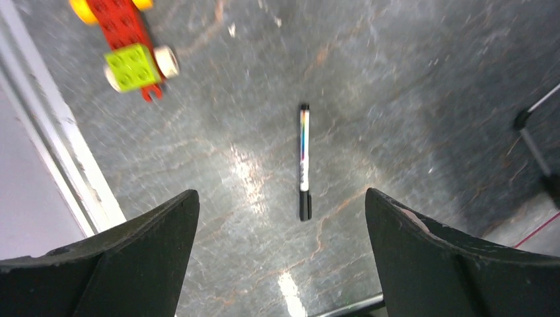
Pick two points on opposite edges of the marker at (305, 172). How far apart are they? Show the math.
True span ≈ 14.2 cm
Edge pixels: (305, 103), (305, 220)
Apparent span = 220 - 103 = 117 px
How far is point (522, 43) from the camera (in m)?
0.331
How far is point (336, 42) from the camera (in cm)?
30.4
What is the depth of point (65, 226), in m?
0.318
